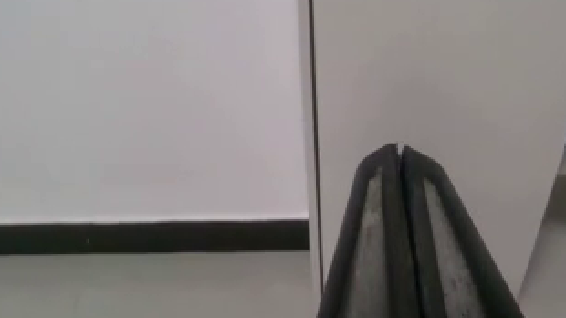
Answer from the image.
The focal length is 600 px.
the spot at pixel column 305, row 24 z-depth ... 48.5 cm
far object the spot at pixel column 75, row 242 vs the spot at pixel column 349, row 66 ... The spot at pixel column 75, row 242
closer to camera (the spot at pixel column 260, row 233 vs the spot at pixel column 274, row 42) ... The spot at pixel column 274, row 42
the spot at pixel column 61, row 167 z distance from camera ... 96.2 cm
